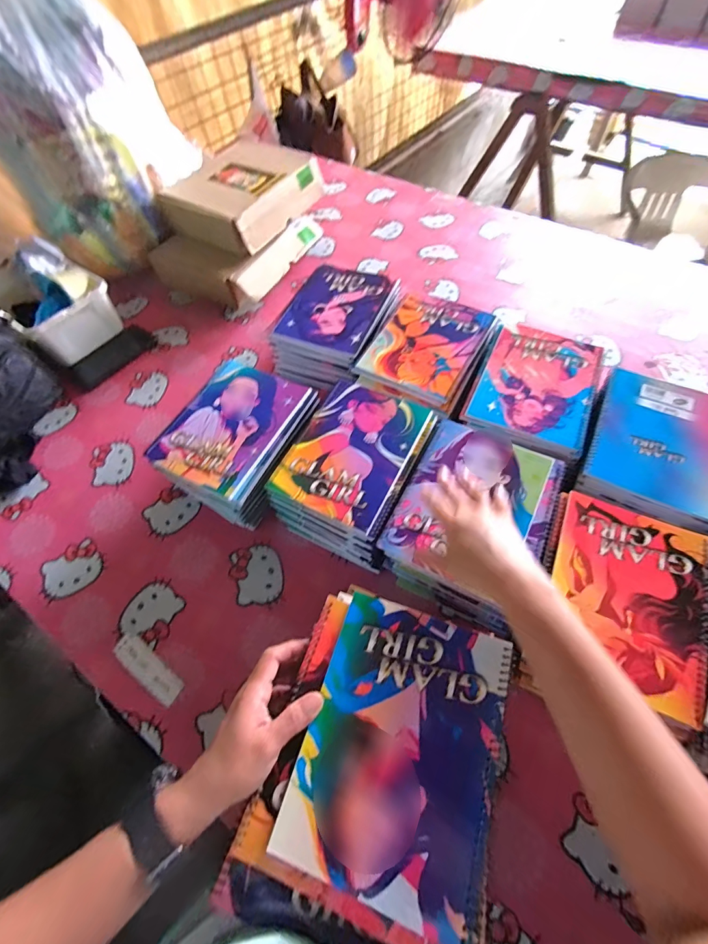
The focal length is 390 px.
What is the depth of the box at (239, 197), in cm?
83.1
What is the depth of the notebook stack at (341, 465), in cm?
55.7
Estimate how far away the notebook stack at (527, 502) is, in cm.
49.8
